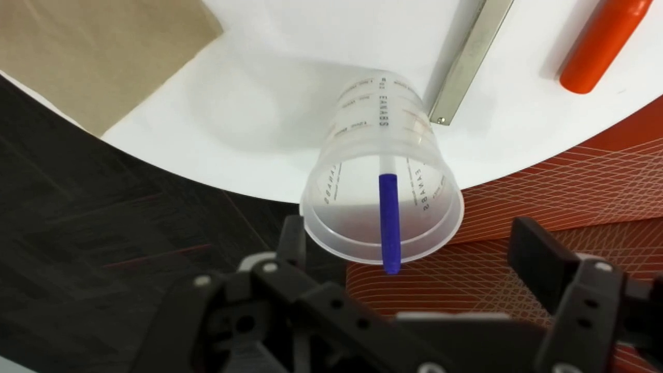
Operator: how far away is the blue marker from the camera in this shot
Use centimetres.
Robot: roughly 24.8cm
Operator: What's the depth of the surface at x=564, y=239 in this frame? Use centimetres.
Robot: roughly 77.6cm
